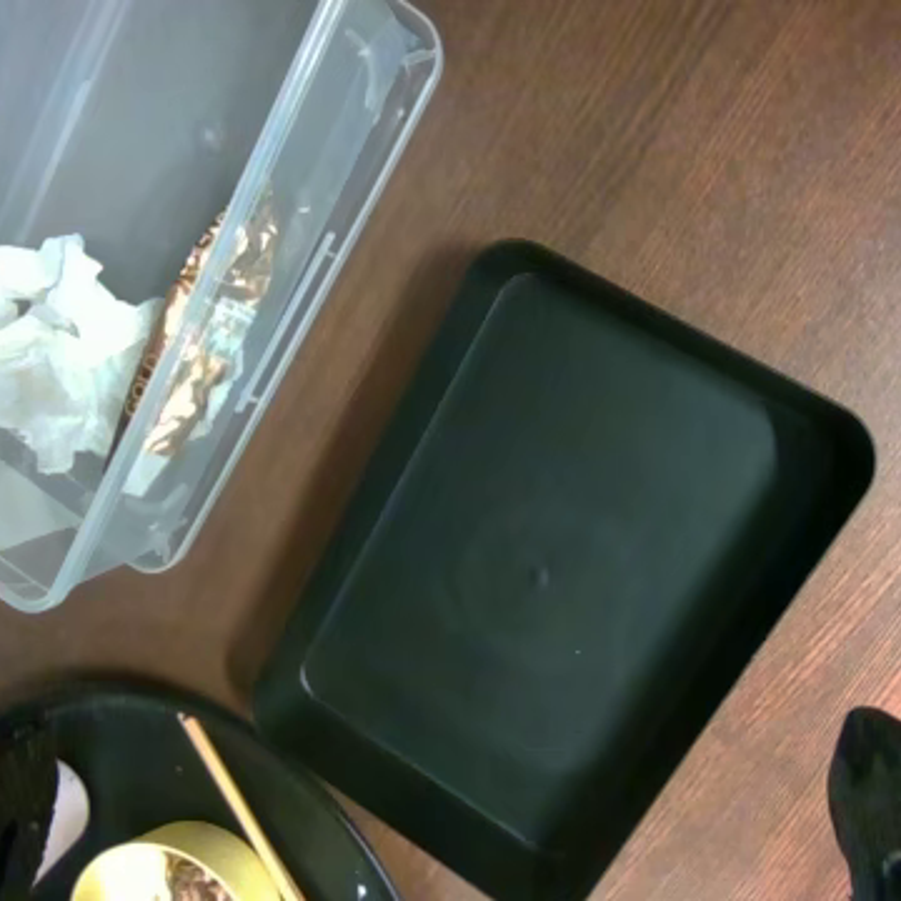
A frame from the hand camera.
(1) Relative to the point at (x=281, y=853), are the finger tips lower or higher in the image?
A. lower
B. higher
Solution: B.
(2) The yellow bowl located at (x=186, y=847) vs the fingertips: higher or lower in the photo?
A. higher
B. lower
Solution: B.
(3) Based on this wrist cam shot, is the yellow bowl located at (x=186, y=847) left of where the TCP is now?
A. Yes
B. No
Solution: A.
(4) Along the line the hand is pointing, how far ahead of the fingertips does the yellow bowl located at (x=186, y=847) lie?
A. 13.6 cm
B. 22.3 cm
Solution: B.
